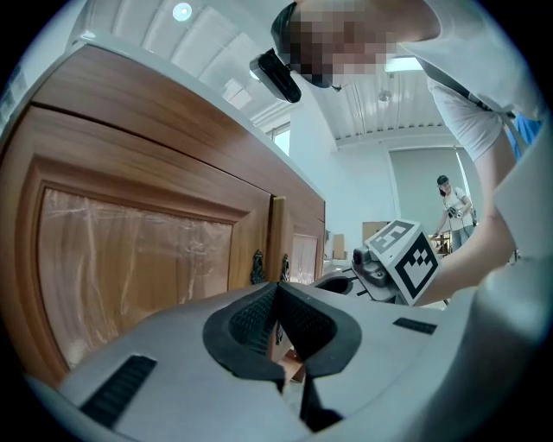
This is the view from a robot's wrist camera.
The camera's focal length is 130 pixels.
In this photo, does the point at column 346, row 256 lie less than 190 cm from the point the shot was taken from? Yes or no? No.
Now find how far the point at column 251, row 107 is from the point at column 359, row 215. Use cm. 674.5 cm.
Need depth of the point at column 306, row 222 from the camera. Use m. 0.331 m.
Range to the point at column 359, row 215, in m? 2.537 m.
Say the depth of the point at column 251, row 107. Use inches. 203.1 in.
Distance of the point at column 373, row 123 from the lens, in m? 2.132 m.
